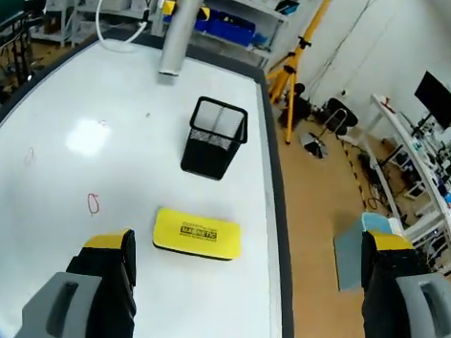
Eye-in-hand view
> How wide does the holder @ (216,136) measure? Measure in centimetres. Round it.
7 cm
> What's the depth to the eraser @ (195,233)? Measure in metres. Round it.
0.22 m
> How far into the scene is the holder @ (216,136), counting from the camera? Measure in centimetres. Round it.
25 cm
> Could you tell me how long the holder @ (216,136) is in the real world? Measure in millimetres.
120 mm
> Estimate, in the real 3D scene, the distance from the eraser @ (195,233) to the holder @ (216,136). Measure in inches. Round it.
5 in
